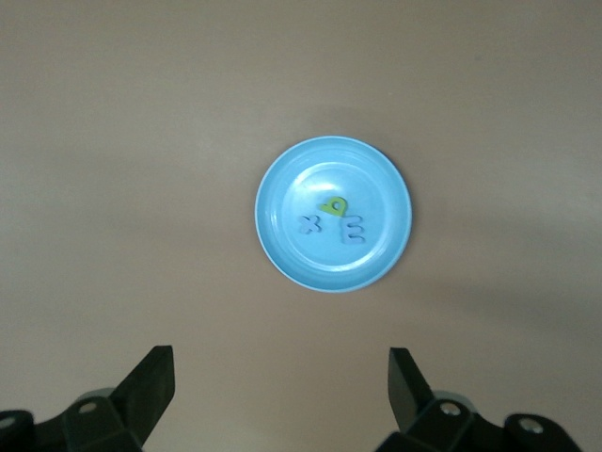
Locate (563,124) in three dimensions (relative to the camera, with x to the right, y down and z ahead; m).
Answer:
(0.301, -0.122, 0.418)

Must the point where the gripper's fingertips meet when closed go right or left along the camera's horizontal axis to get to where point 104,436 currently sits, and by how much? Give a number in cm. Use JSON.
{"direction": "left", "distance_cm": 3.8}

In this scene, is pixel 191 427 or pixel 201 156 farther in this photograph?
pixel 191 427

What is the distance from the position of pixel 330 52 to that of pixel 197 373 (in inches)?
19.55

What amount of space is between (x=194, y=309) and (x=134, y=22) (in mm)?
419

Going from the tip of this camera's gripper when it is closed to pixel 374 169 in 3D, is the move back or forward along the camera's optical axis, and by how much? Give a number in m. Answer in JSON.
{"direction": "forward", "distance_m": 0.289}

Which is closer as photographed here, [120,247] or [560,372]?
[560,372]

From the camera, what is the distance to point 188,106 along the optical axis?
0.51 m

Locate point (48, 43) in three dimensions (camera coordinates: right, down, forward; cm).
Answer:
(-38.0, -27.7, 53.8)

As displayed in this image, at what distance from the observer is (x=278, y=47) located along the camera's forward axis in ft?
1.55

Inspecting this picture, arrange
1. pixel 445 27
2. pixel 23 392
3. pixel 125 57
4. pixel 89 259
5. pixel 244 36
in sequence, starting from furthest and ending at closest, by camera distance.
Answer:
pixel 23 392
pixel 89 259
pixel 125 57
pixel 244 36
pixel 445 27

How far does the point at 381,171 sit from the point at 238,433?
0.44m

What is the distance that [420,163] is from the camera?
1.493ft

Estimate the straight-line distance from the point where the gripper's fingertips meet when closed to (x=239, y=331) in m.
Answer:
0.39

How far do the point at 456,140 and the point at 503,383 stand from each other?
31.7 cm

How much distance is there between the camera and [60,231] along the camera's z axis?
1.886 feet

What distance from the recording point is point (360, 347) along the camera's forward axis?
1.641 ft

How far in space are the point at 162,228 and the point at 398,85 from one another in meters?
0.38

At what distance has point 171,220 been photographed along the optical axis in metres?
0.53

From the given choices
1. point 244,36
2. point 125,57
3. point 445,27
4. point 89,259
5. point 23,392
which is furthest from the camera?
point 23,392

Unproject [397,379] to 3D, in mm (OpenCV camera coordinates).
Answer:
(35, 56, 136)

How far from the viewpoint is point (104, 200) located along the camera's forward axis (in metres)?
0.55

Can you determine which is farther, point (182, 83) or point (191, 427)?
point (191, 427)

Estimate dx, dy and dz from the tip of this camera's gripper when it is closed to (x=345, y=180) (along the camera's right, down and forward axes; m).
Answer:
(0.064, -0.126, 0.303)

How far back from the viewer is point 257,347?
531 mm

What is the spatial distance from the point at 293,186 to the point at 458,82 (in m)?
0.24

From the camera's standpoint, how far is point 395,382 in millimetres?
138
